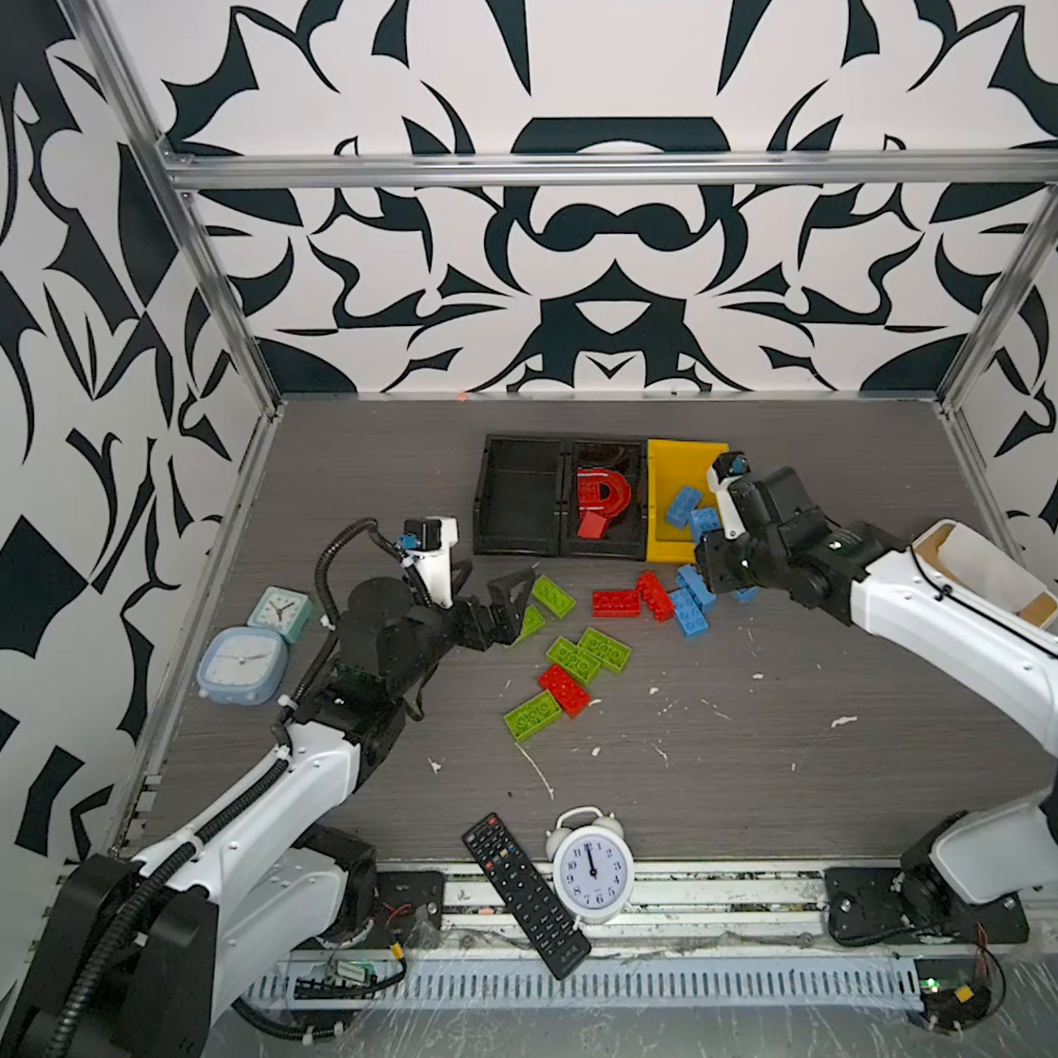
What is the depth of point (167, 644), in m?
0.991
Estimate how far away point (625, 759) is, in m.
0.864
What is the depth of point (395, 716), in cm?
64.3
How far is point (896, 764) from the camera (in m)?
0.853
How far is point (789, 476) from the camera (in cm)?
66.6
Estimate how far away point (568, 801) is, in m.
0.824
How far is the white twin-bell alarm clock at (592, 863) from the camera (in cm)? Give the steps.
Endpoints: (552, 873), (633, 853)
Real size ≈ 8.8 cm
Size in pixels = √((633 − 552)² + (873 − 853)²) = 83 px
Focal length ≈ 720 px
Distance from the camera = focal length × real size / size in pixels = 720 × 8.8 / 83 = 76.3 cm
